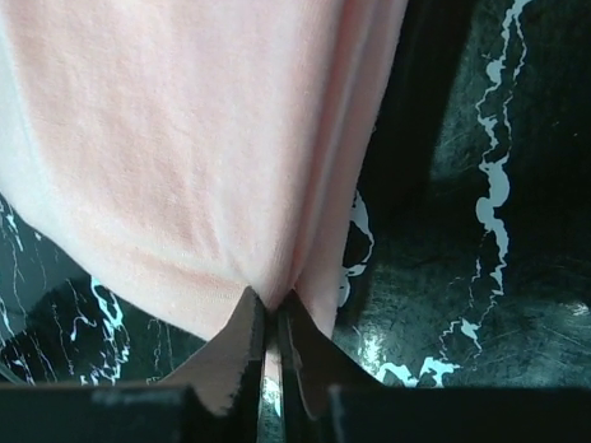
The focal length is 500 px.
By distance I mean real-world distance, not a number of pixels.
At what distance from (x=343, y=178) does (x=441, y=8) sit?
4.8cm

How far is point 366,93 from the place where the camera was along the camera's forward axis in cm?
12.6

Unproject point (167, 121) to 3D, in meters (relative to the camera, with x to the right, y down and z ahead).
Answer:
(-0.036, -0.028, 0.141)

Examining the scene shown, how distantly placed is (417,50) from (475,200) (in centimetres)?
4.0

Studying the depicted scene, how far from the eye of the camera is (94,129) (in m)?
0.153

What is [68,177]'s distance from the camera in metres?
0.164

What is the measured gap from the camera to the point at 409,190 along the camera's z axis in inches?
5.41

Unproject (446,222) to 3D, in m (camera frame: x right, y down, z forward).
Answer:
(0.040, 0.000, 0.135)

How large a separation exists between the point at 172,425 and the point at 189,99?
0.114 m

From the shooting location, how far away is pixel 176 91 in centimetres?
13.5

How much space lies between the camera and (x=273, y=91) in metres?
0.117

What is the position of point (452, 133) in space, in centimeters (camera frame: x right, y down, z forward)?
(3.9, -2.2, 12.4)

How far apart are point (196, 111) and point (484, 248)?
0.084m

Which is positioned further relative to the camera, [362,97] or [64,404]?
[362,97]

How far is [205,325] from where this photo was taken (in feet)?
0.532

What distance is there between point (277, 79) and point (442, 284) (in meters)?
0.074

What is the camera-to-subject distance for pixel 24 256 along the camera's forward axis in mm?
318

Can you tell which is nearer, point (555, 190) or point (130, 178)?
point (555, 190)

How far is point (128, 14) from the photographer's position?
133mm

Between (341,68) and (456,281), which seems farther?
(456,281)

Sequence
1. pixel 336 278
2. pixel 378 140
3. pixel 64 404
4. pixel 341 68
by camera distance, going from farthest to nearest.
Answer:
pixel 336 278 → pixel 378 140 → pixel 341 68 → pixel 64 404

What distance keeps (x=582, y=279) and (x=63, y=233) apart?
0.164 meters

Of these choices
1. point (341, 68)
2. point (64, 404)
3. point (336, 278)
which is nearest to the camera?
point (64, 404)
